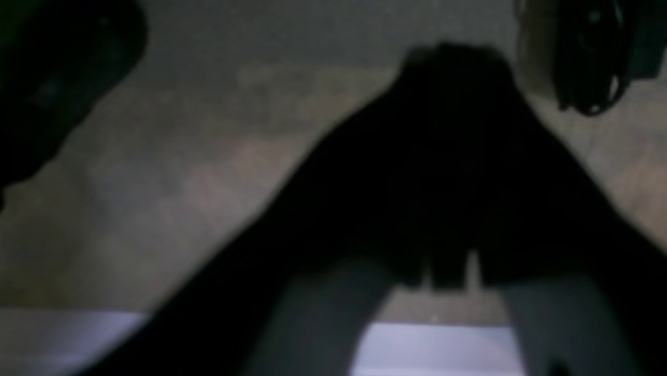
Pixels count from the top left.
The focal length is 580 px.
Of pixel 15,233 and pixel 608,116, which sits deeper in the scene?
The farther one is pixel 15,233.
